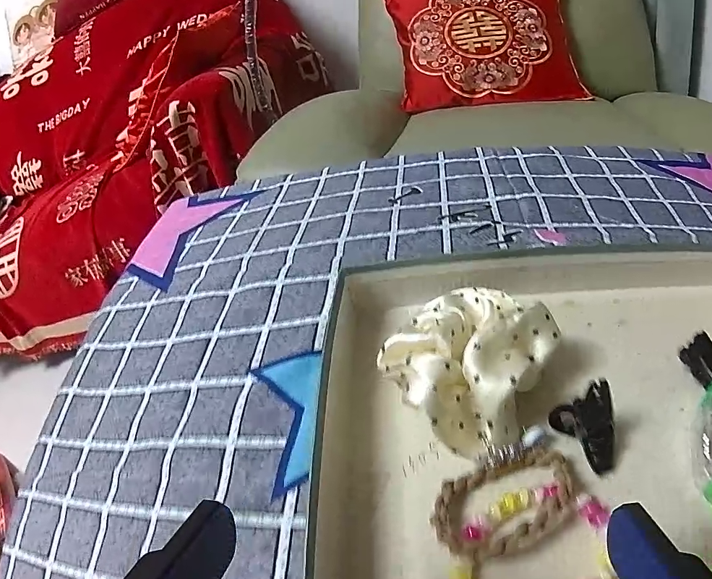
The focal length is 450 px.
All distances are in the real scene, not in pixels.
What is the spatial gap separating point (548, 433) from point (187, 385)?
177 mm

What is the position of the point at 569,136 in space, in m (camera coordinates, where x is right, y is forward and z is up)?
(0.307, 0.593, 0.245)

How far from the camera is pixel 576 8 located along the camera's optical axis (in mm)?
819

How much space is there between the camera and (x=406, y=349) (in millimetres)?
148

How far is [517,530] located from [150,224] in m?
0.96

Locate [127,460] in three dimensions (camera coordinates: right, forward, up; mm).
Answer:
(-118, 191, -78)

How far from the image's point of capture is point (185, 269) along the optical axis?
31.5cm

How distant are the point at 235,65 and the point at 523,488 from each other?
0.94 metres

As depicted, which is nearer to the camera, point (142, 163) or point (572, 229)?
point (572, 229)

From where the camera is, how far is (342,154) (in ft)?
2.10

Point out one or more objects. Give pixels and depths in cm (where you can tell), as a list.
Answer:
- red cushion (480, 41): 81.9 cm
- red-covered sofa (53, 135)
- braided brown bracelet (509, 504)
- dotted cream scrunchie (473, 360): 13.7 cm
- cream tray (632, 294): 19.5 cm

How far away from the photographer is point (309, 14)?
1.37 metres

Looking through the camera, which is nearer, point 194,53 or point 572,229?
point 572,229

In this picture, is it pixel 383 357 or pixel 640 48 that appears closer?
pixel 383 357

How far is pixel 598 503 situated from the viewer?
12.2 cm

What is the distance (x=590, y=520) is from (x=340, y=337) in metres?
0.13

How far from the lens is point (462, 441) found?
4.97 inches

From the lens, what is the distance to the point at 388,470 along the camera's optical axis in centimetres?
15.5
